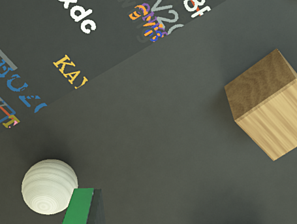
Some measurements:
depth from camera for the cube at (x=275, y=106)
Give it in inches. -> It's 8.6 in away.
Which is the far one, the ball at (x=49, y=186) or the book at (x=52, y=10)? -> I'd go with the ball.
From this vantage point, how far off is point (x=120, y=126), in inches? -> Somewhere near 11.1 in.
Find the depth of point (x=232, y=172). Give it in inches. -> Depth: 12.1 in.
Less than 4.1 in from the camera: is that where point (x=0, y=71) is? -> No.
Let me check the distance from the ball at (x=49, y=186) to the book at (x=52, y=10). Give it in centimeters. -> approx 12.5 cm
